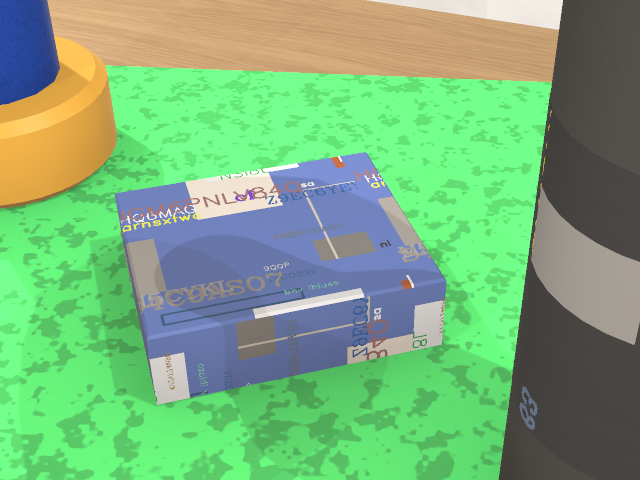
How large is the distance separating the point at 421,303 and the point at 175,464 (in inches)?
3.29

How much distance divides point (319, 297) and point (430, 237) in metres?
0.079

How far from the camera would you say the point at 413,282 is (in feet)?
0.947

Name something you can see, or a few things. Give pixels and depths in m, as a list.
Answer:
- box (275, 275): 0.292 m

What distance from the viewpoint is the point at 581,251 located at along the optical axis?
0.188 meters

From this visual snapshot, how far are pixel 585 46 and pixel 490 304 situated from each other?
160 mm

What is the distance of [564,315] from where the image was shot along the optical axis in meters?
0.198

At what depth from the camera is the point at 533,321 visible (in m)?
0.212

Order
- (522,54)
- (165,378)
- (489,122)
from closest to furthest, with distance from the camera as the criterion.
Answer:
(165,378)
(489,122)
(522,54)

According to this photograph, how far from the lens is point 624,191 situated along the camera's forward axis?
6.83 inches

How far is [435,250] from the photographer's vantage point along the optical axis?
34.5cm

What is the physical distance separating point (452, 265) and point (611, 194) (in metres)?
0.163

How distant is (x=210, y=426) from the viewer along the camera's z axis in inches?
11.04

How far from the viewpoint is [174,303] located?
283 millimetres

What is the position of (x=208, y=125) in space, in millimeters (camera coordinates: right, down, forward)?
(-46, -48, 416)

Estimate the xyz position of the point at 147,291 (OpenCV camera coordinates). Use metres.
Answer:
(-0.049, 0.015, 0.287)

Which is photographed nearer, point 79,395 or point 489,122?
point 79,395

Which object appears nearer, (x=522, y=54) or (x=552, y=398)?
(x=552, y=398)
